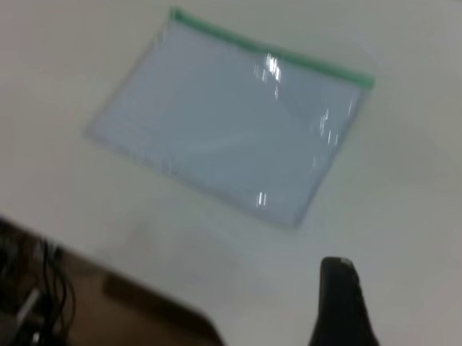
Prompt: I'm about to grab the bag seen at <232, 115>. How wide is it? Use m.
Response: 0.310 meters

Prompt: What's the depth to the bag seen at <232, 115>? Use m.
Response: 0.651 meters

